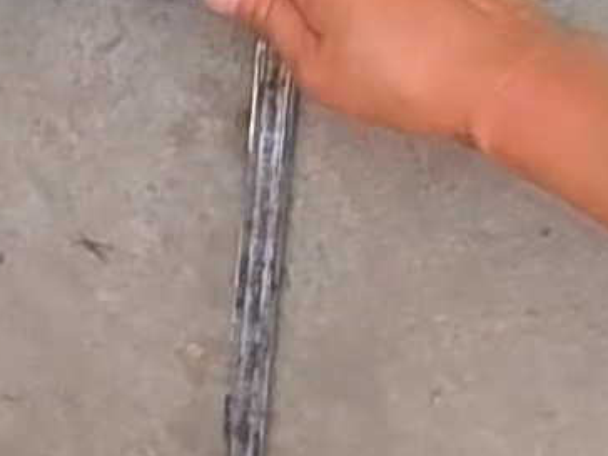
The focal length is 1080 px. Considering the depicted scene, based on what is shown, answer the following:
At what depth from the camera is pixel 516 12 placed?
36.0 centimetres

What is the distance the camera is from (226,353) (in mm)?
467

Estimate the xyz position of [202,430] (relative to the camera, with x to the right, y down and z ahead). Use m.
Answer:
(-0.045, 0.089, 0.472)

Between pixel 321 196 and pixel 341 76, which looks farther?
pixel 321 196

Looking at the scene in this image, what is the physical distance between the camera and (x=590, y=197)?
1.127 ft

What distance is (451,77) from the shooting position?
0.36 m

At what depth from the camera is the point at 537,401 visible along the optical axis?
18.41 inches

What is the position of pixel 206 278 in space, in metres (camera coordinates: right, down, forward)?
(-0.042, 0.022, 0.465)

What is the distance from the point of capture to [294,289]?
46.6 cm

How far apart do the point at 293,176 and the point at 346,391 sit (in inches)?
3.82

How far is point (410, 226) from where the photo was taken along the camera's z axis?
1.516 ft

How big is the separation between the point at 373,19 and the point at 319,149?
9.9cm

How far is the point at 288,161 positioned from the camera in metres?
0.46

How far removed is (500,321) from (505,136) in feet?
0.44

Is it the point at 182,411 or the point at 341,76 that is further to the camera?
the point at 182,411

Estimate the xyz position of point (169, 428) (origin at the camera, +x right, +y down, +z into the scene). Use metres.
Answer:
(-0.060, 0.089, 0.474)

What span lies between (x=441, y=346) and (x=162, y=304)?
12.2 cm

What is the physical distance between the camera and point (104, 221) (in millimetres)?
464
